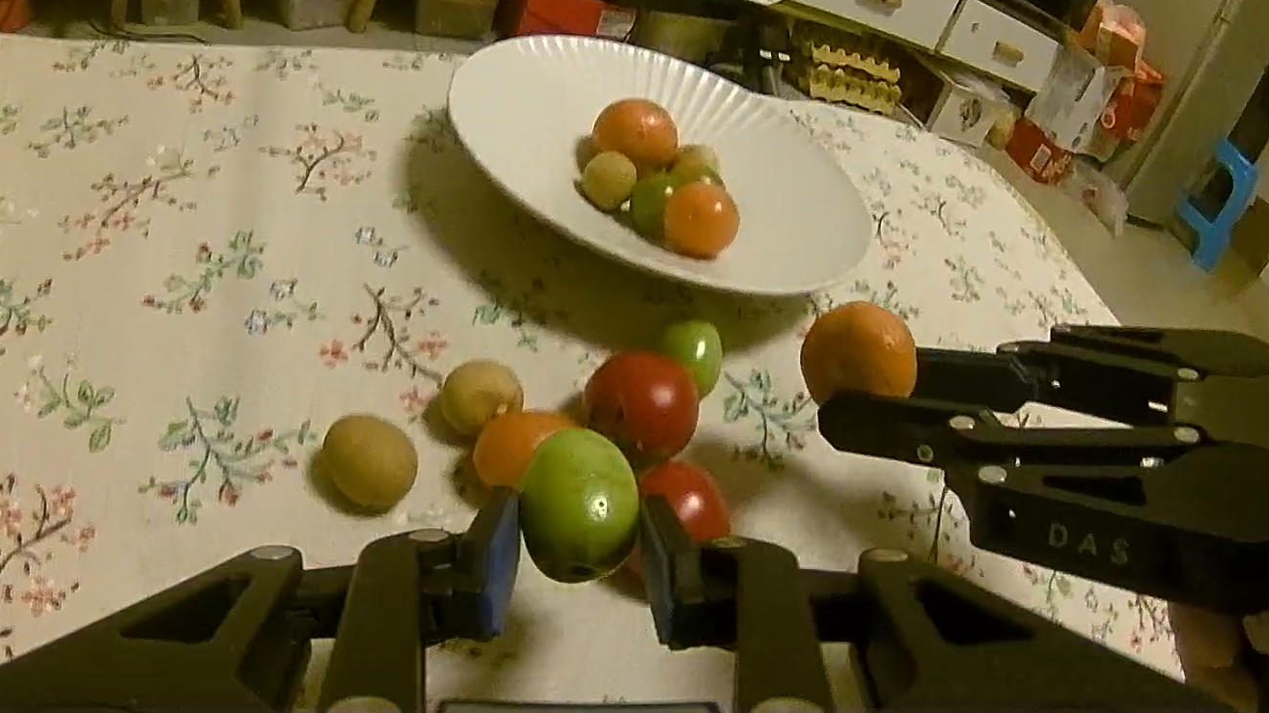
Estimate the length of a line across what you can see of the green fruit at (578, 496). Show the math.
True size ≈ 3.4 cm
Endpoints: (575, 428), (583, 581)
Size in the image = sqrt((583 - 575)^2 + (581 - 428)^2) = 153 px
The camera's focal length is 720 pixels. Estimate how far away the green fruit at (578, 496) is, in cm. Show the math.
Distance from the camera = focal length * true size / size in the image = 720 * 3.4 / 153 = 16.0 cm
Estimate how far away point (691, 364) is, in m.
0.256
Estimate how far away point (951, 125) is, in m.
1.587
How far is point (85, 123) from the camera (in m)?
0.286
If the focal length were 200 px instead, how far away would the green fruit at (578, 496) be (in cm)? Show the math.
Distance from the camera = focal length * true size / size in the image = 200 * 3.4 / 153 = 4.4 cm
